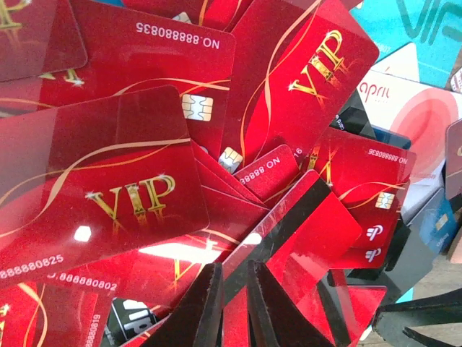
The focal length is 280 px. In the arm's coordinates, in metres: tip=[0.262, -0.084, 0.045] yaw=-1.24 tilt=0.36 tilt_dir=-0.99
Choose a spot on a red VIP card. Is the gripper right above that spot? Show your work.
Red VIP card: at (95, 189)
Where the gripper would land: (216, 243)
Error right in the picture ~ -0.041 m
Error up in the picture ~ 0.030 m
Picture right, in the arm's axes = (cos(yaw), sin(yaw)) = (cos(-1.24), sin(-1.24)) = (0.325, -0.946)
Picture up, in the arm's axes = (-sin(yaw), cos(yaw)) = (0.946, 0.325)
Move = error right * picture right + error up * picture up = -0.041 * (0.325, -0.946) + 0.030 * (0.946, 0.325) = (0.015, 0.049) m
New position = tip + move = (0.262, -0.084) + (0.015, 0.049) = (0.277, -0.035) m
Distance to move = sqrt(0.015**2 + 0.049**2) = 0.051 m
Lined up (within 0.02 m)? 0.051 >= 0.02, so no
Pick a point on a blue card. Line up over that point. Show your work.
Blue card: at (429, 23)
Where the gripper would land: (216, 243)
Error right in the picture ~ 0.112 m
Error up in the picture ~ 0.087 m
Picture right, in the arm's axes = (cos(yaw), sin(yaw)) = (cos(-1.24), sin(-1.24)) = (0.325, -0.946)
Picture up, in the arm's axes = (-sin(yaw), cos(yaw)) = (0.946, 0.325)
Move = error right * picture right + error up * picture up = 0.112 * (0.325, -0.946) + 0.087 * (0.946, 0.325) = (0.119, -0.078) m
New position = tip + move = (0.262, -0.084) + (0.119, -0.078) = (0.381, -0.162) m
Distance to move = sqrt(0.119**2 + (-0.078)**2) = 0.142 m
Lined up before moving (within 0.02 m)? 0.142 >= 0.02, so no
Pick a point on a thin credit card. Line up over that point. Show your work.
Thin credit card: at (287, 72)
Where the gripper would land: (216, 243)
Error right in the picture ~ 0.032 m
Error up in the picture ~ 0.065 m
Picture right, in the arm's axes = (cos(yaw), sin(yaw)) = (cos(-1.24), sin(-1.24)) = (0.325, -0.946)
Picture up, in the arm's axes = (-sin(yaw), cos(yaw)) = (0.946, 0.325)
Move = error right * picture right + error up * picture up = 0.032 * (0.325, -0.946) + 0.065 * (0.946, 0.325) = (0.072, -0.009) m
New position = tip + move = (0.262, -0.084) + (0.072, -0.009) = (0.334, -0.093) m
Distance to move = sqrt(0.072**2 + (-0.009)**2) = 0.073 m
Lined up before moving (within 0.02 m)? 0.073 >= 0.02, so no
